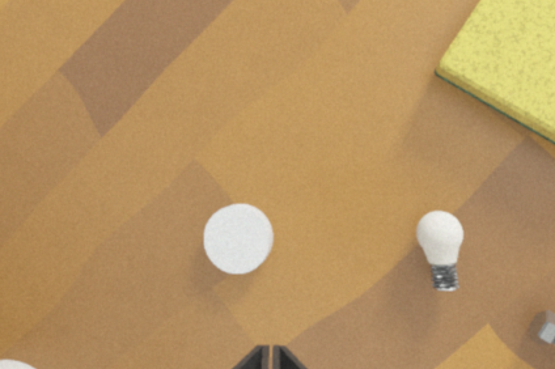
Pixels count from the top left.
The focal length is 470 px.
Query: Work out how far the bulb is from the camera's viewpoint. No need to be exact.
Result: approximately 24 centimeters
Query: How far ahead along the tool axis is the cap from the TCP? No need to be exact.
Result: approximately 15 centimeters
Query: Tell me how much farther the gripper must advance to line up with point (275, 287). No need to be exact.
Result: approximately 15 centimeters
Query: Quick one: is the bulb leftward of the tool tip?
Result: no
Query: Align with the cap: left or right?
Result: left
